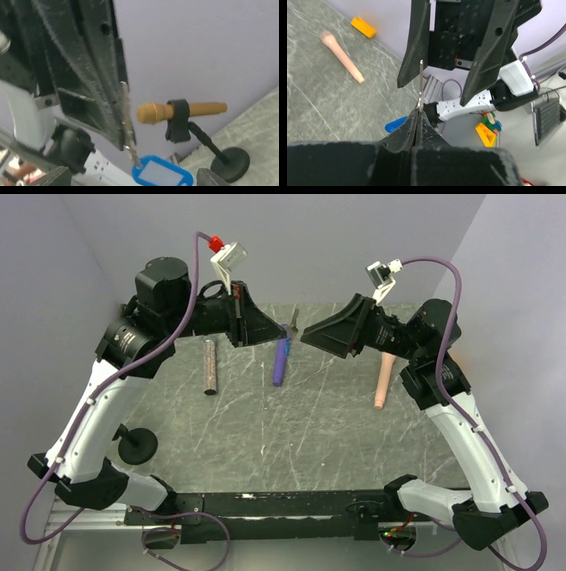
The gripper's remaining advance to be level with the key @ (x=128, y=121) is 39 mm.
